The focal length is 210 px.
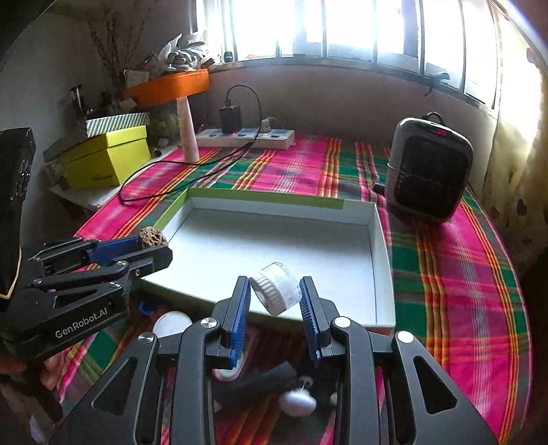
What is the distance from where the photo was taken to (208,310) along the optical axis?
0.16 meters

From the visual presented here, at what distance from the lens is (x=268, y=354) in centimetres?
14.5

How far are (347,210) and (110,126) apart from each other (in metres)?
0.50

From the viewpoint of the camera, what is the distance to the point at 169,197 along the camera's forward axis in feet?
1.05

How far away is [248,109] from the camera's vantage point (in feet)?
1.90

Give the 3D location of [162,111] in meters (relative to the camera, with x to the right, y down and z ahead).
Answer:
(-0.326, -0.351, 0.491)

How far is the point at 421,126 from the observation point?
18.4 cm

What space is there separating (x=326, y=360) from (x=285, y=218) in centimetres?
20.5

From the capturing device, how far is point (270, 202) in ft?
0.84

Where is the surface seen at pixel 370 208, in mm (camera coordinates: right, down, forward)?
(114, -24, 226)

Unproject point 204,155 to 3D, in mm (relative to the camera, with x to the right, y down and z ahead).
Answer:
(-154, -170, 446)

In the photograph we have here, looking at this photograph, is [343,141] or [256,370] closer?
[256,370]

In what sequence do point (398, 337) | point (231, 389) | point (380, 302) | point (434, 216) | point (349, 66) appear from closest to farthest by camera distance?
point (398, 337)
point (231, 389)
point (380, 302)
point (434, 216)
point (349, 66)

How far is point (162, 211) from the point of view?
11.46 inches

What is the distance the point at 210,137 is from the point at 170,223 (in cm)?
32.1

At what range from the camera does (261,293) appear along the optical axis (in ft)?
0.34

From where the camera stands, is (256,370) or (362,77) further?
(362,77)

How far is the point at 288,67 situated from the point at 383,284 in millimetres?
593

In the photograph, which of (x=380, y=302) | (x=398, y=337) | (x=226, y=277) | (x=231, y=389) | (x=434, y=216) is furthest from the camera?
(x=434, y=216)

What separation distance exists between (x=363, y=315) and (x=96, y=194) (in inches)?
22.46

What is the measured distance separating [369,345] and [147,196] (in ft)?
1.20

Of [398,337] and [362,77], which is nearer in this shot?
[398,337]

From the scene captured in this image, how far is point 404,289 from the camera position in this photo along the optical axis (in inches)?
6.93
